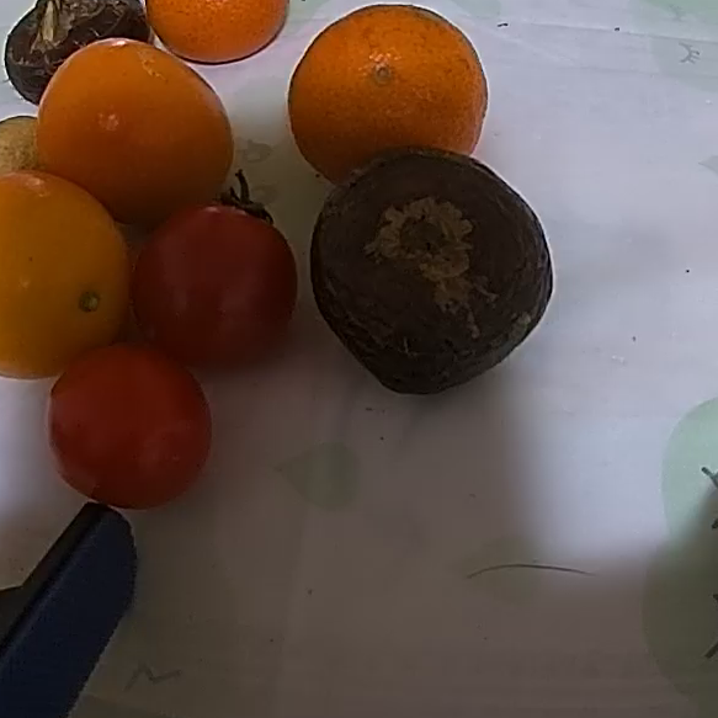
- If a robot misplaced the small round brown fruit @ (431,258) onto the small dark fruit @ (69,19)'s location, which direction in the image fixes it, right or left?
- Right.
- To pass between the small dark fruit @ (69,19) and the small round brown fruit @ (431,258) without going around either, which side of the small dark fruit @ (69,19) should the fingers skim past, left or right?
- Right.
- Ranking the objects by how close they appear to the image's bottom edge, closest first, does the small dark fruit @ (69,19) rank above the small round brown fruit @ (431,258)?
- No.
